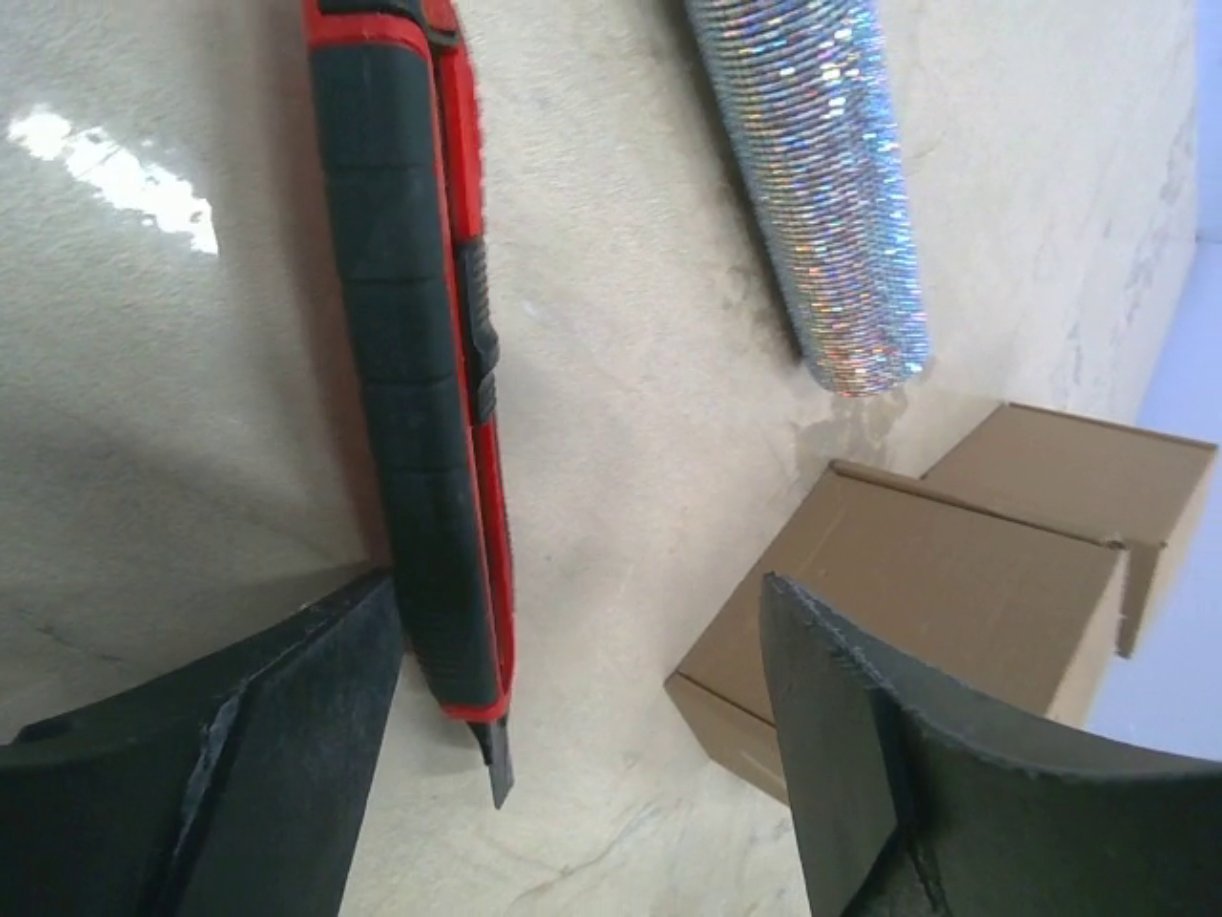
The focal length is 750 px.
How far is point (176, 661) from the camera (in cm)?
13.2
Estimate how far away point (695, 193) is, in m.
0.198
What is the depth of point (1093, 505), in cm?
32.7
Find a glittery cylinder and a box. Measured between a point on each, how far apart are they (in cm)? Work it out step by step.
Glittery cylinder: pixel (795, 65), depth ≈ 16.5 cm
Box: pixel (1135, 486), depth ≈ 33.9 cm
Offset across the image ≈ 22.0 cm
Depth offset = 33.9 - 16.5 = 17.4 cm
Total distance = √(offset across the image² + depth offset²) = √(22.0² + 17.4²) = 28.0 cm
